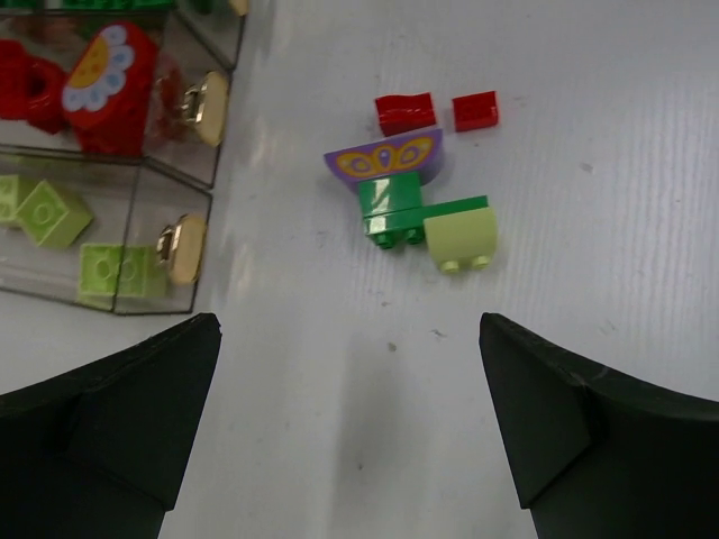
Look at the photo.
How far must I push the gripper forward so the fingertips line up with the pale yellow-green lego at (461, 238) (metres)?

0.060 metres

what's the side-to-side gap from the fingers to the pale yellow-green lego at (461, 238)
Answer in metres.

0.052 metres right

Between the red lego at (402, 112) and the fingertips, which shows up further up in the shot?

The red lego at (402, 112)

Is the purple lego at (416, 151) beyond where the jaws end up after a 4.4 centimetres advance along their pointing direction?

Yes

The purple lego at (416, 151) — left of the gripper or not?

No

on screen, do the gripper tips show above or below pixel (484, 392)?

Above

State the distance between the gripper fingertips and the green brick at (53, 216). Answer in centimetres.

24.1 centimetres

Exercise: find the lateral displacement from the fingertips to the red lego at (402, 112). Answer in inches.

1.1 inches right

